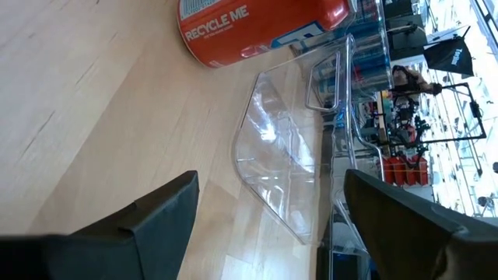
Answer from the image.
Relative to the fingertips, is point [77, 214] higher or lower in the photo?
Lower.
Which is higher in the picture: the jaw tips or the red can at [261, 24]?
The red can at [261, 24].
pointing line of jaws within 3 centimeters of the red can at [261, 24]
No.
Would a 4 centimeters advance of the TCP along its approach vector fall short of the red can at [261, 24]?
Yes.
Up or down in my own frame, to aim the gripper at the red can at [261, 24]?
Up.
